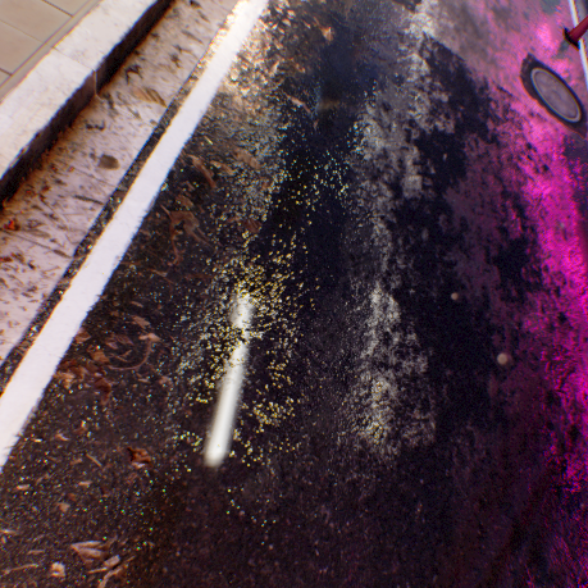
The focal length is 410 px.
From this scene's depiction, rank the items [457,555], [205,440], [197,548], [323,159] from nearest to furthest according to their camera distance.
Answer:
1. [197,548]
2. [205,440]
3. [457,555]
4. [323,159]

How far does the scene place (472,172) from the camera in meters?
4.34

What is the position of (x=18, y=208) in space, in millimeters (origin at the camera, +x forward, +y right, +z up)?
(2400, -1440, 435)

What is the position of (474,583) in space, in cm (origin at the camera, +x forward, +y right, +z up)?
(228, 112, -180)

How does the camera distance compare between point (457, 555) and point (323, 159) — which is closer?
point (457, 555)

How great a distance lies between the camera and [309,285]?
288 cm

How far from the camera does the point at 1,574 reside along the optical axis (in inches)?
66.0

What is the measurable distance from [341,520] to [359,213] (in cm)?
230

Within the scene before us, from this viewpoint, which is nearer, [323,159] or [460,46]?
[323,159]

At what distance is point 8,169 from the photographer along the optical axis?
7.46ft

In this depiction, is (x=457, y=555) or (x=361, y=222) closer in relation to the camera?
(x=457, y=555)

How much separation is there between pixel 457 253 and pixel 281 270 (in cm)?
179

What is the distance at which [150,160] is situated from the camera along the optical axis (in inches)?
113

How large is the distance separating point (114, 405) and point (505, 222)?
3.96m

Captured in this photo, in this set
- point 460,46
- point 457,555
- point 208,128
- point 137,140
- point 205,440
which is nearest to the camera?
point 205,440

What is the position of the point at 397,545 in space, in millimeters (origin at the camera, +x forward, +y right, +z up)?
(2238, 614, -1485)

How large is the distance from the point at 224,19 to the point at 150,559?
4.07 metres

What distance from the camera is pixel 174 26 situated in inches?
139

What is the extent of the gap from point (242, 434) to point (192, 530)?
20.3 inches

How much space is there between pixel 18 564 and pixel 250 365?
133cm

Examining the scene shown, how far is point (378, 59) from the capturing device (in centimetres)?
459

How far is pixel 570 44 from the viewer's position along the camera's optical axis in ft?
24.8

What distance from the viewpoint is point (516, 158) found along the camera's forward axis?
16.0ft
